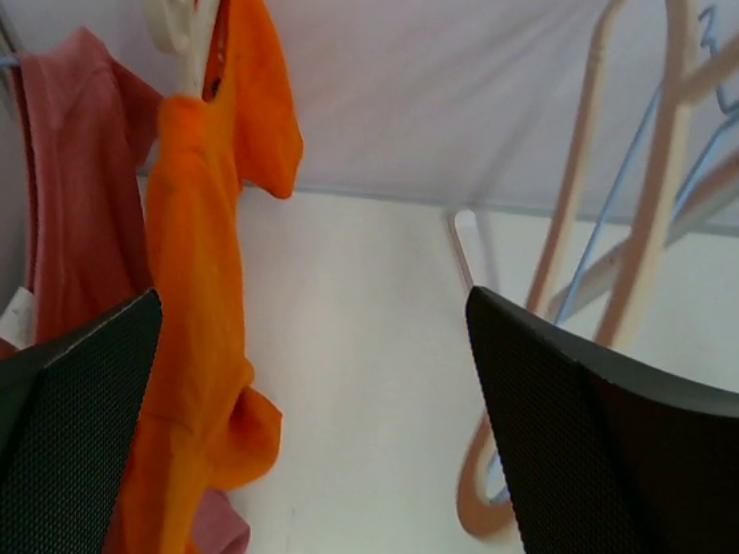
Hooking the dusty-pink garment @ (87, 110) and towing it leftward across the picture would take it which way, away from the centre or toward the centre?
away from the centre
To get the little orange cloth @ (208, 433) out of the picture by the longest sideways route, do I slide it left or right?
right
